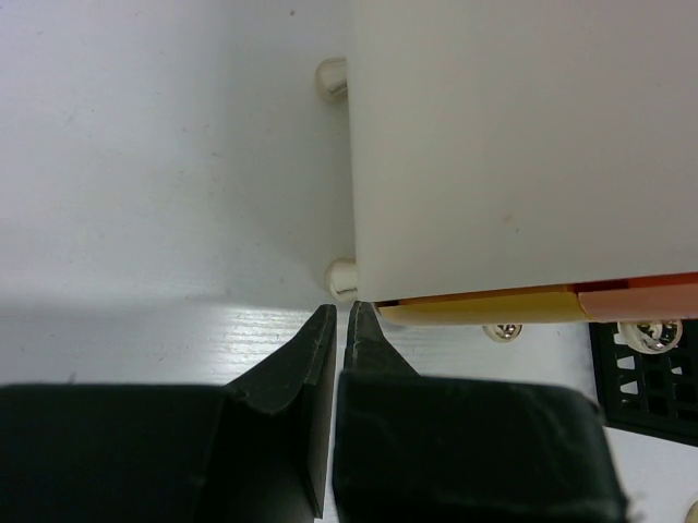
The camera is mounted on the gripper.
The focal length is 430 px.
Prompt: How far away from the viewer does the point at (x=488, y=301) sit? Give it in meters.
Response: 0.127 m

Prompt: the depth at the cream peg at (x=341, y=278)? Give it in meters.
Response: 0.240 m

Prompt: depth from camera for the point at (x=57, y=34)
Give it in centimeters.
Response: 20.1 cm

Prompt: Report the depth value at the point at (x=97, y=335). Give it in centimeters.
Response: 19.6 cm

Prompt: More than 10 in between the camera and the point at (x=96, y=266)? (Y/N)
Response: N

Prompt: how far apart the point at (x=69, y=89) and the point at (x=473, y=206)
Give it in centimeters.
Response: 19.9 cm

